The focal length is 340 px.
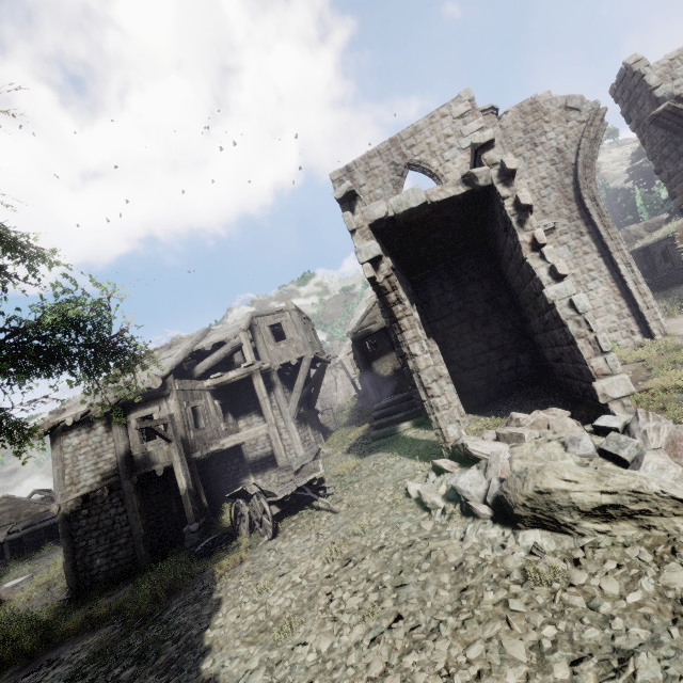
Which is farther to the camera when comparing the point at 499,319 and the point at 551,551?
the point at 499,319

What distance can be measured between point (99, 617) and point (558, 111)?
2016 centimetres

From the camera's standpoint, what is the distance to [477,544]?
474 centimetres

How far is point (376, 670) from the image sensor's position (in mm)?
3479

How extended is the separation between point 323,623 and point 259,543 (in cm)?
465

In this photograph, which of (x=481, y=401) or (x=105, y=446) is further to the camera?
(x=105, y=446)

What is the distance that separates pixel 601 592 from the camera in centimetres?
329

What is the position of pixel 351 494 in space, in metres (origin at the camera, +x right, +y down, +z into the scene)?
(0.27, 4.01, 8.94)

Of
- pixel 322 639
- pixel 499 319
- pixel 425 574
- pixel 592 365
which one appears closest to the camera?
pixel 322 639

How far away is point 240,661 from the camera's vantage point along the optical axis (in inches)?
179

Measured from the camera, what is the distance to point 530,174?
12.1 meters

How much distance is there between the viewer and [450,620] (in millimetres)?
3713

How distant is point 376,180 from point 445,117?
10.8ft

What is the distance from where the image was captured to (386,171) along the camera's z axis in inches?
534

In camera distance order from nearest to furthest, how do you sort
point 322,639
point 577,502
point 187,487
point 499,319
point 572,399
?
point 577,502, point 322,639, point 572,399, point 187,487, point 499,319

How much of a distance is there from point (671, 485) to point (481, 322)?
8.89 metres

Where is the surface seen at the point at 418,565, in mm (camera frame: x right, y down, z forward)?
(1109, 3204, 4895)

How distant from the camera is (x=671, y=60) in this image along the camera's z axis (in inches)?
605

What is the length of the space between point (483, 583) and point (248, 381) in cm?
1495

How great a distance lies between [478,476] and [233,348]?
12.2m

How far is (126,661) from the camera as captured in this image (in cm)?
589

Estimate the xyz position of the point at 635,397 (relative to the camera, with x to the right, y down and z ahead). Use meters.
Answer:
(5.99, 1.14, 6.95)

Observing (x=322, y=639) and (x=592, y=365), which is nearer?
(x=322, y=639)
